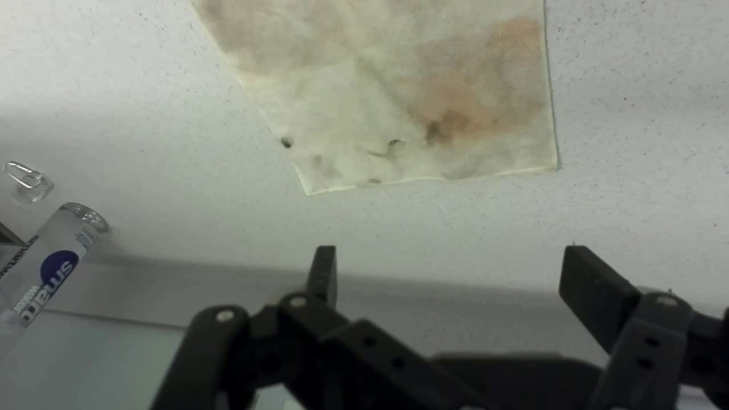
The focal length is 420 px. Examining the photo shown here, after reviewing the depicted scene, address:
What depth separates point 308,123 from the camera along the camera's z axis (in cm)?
44.9

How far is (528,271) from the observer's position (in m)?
0.533

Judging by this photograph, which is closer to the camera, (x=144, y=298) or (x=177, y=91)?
(x=177, y=91)

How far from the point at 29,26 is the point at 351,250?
44.3 cm

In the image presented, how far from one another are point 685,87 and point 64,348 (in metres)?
0.898

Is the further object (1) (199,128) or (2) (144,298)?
(2) (144,298)

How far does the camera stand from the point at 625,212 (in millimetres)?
437

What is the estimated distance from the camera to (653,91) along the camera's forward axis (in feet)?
1.140

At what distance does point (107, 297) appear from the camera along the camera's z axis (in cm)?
74.4

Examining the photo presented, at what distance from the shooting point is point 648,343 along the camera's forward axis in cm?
9.1

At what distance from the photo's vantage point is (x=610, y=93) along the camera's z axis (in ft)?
1.169

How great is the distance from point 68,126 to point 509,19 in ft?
1.799

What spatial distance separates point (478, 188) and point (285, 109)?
226 mm

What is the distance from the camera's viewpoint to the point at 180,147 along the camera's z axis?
1.728 feet

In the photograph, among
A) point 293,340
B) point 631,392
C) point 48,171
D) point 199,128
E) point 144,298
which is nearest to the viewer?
point 631,392

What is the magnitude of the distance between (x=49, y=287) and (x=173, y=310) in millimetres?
175

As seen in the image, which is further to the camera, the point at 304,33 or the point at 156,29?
the point at 156,29

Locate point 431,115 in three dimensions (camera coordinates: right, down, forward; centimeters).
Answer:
(6.4, -8.7, 40.6)

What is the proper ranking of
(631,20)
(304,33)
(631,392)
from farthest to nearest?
1. (304,33)
2. (631,20)
3. (631,392)

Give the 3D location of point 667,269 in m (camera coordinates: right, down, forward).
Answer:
(0.345, 0.072, 0.478)

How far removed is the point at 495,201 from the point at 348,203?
0.176 m

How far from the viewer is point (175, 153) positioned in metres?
0.536

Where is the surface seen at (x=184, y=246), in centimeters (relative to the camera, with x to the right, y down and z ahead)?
(-30.6, 6.9, 70.5)
